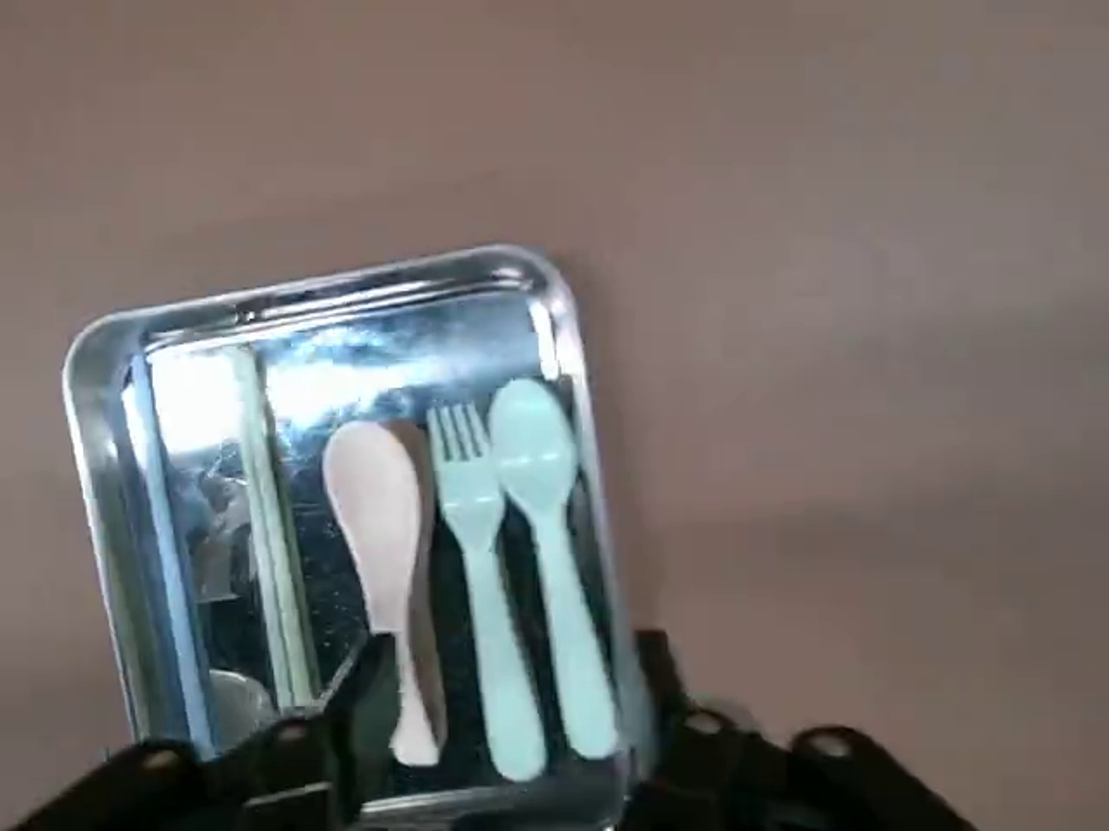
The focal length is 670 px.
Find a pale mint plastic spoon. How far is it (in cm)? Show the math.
Position in the image: (529, 428)
Opposite edges: (516, 379), (613, 749)
Size in the image = sqrt((613 - 516)^2 + (749 - 379)^2) = 383 px
Real size: about 15.7 cm
Depth = focal length * real size / size in the image = 670 * 15.7 / 383 = 27.5 cm
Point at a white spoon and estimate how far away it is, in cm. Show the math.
Position in the image: (371, 480)
Opposite edges: (357, 423), (439, 748)
Size in the image = sqrt((439 - 357)^2 + (748 - 423)^2) = 335 px
Real size: about 13.6 cm
Depth = focal length * real size / size in the image = 670 * 13.6 / 335 = 27.2 cm
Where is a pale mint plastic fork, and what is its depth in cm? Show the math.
Position in the image: (472, 501)
Opposite edges: (452, 407), (528, 779)
Size in the image = sqrt((528 - 452)^2 + (779 - 407)^2) = 380 px
Real size: about 15.8 cm
Depth = focal length * real size / size in the image = 670 * 15.8 / 380 = 27.9 cm
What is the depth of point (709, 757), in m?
0.096
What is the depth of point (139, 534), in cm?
28.1
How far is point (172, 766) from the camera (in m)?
0.100
